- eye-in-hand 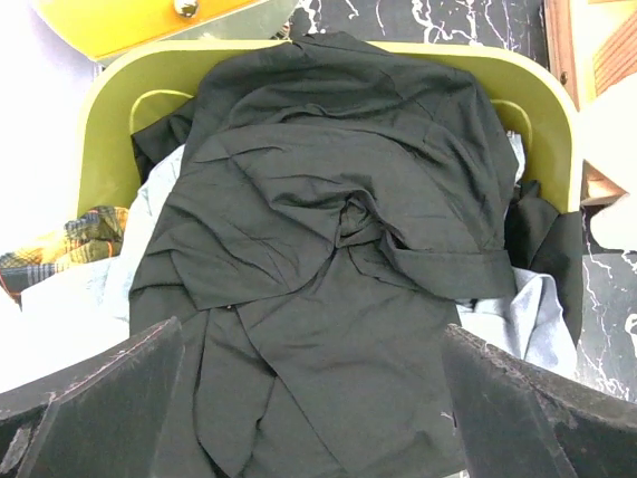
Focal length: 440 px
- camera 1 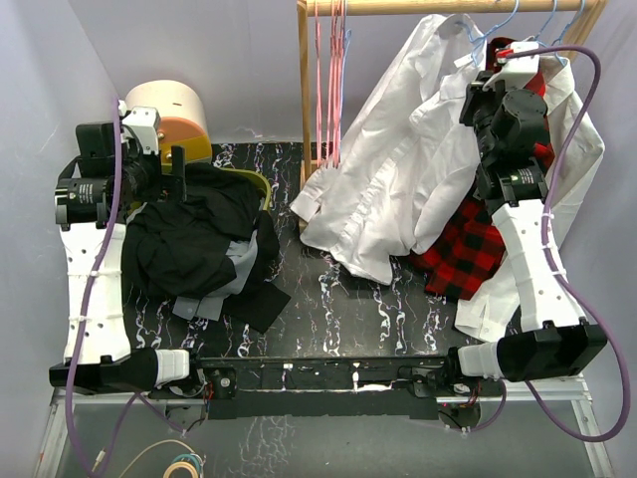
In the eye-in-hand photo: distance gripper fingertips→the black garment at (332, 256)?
roughly 19.0 cm

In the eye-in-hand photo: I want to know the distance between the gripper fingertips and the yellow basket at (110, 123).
roughly 30.2 cm

